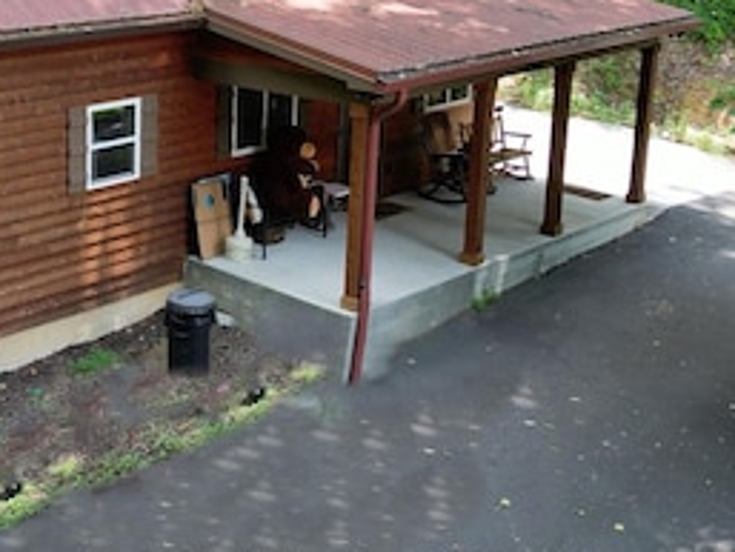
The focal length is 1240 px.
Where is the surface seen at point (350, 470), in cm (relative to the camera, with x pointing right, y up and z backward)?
(-16, -163, -1067)

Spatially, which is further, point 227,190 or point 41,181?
point 227,190

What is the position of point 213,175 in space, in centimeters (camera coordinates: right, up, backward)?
(-170, 110, -1361)

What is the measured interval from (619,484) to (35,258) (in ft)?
18.4

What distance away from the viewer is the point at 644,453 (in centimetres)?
1149

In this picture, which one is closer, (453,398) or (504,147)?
(453,398)

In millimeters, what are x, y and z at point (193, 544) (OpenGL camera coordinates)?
(-1309, -2010, -9327)

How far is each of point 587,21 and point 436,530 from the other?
7555 millimetres

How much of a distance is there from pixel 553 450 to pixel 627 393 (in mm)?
1600

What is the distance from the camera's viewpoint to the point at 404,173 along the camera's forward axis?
55.4 ft

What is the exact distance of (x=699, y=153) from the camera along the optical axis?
2201 centimetres

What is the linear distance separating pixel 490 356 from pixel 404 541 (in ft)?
12.3

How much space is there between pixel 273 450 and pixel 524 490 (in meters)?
2.10

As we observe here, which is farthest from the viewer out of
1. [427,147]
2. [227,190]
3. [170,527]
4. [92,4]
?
[427,147]

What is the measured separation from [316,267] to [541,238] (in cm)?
344

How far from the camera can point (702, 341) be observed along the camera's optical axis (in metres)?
14.1

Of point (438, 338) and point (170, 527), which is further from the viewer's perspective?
point (438, 338)

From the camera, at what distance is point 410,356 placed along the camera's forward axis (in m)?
12.9

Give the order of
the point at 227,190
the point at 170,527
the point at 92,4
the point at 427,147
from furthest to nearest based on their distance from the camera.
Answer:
the point at 427,147
the point at 227,190
the point at 92,4
the point at 170,527

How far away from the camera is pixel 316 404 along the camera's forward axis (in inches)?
462

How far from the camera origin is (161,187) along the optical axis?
42.5 feet

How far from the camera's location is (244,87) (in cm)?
1290

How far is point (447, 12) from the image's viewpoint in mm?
14209
